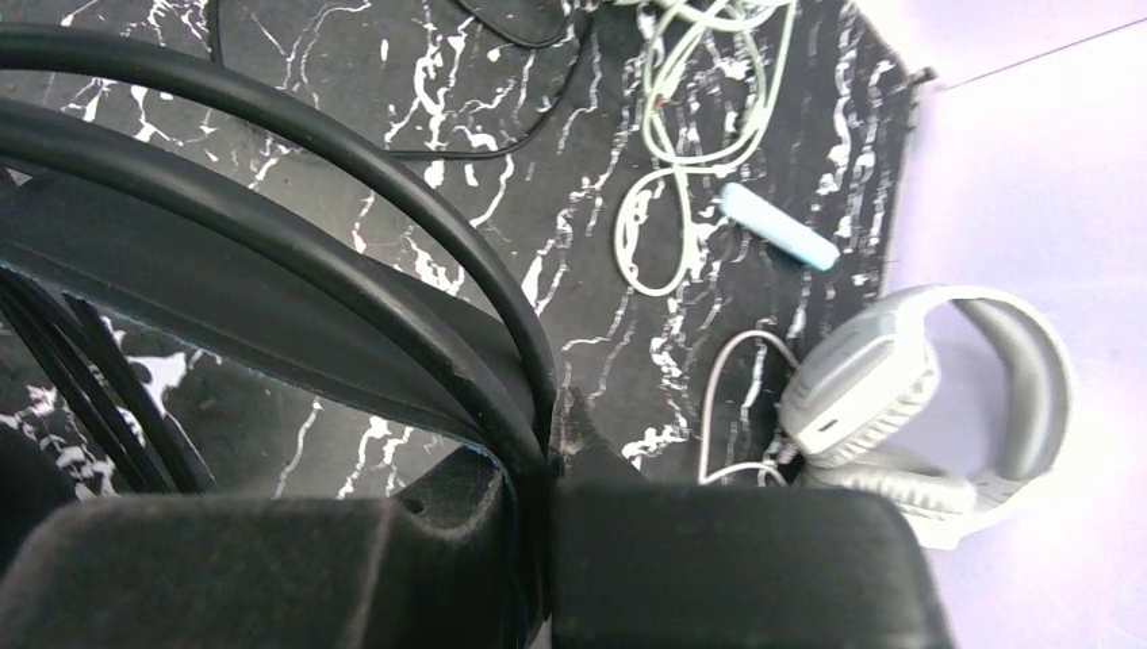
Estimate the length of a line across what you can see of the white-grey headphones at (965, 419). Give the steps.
Real size ≈ 19.3 cm
Endpoints: (819, 344), (1052, 464)
Size in pixels = √((1052 - 819)² + (464 - 344)²) = 262 px
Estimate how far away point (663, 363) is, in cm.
37.5
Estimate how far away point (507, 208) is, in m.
0.312
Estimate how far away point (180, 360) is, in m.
0.227
